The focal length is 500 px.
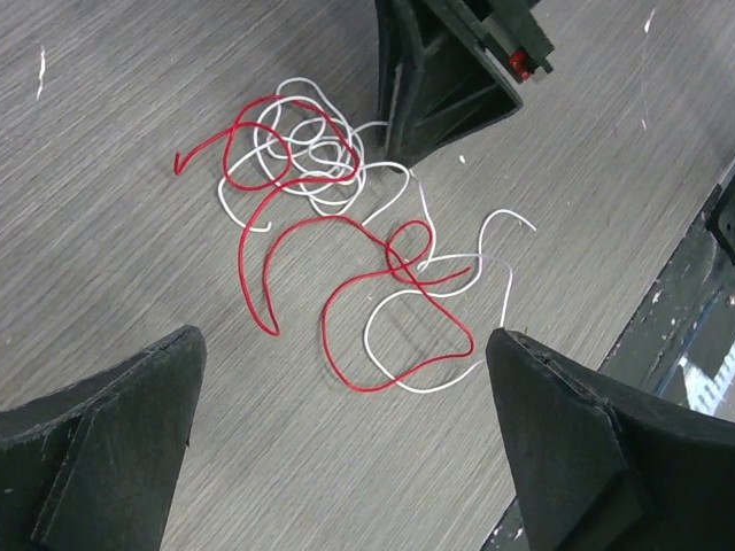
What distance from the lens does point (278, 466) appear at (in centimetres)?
27.5

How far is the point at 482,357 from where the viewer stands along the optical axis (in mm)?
334

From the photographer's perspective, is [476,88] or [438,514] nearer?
[476,88]

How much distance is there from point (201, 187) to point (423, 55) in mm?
131

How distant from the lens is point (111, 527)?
0.089 m

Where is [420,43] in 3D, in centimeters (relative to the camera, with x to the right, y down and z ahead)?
(2.3, -10.2, 21.7)

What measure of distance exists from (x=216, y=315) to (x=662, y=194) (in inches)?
14.60

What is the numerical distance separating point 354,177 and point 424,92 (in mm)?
73

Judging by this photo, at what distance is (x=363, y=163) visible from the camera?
30.3cm

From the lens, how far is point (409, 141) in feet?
0.895

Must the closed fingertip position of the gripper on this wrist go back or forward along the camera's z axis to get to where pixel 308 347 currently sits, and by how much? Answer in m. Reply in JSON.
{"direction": "forward", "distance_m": 0.136}

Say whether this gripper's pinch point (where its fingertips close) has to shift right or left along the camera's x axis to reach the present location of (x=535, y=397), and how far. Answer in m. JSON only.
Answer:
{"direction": "right", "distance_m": 0.043}

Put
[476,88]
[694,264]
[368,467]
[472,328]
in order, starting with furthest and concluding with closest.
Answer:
[694,264]
[472,328]
[368,467]
[476,88]

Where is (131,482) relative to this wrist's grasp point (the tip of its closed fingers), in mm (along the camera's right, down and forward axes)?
(-42, 23, -52)

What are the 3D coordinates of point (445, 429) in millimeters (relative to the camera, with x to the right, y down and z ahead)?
(50, 100, 320)

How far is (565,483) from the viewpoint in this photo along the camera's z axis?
9.7cm

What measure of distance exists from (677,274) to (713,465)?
42.3cm

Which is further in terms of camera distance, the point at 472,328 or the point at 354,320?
the point at 472,328

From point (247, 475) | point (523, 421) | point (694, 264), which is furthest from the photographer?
point (694, 264)

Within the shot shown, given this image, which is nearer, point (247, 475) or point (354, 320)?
point (247, 475)

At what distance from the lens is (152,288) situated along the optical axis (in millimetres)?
252

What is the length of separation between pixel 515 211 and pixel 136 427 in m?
0.301

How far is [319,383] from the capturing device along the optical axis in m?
0.287

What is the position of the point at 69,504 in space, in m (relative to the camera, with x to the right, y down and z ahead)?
(-0.046, 0.036, 0.076)

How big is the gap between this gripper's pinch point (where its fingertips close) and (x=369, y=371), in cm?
15.6

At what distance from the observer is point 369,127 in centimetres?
30.5

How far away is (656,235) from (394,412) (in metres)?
0.272
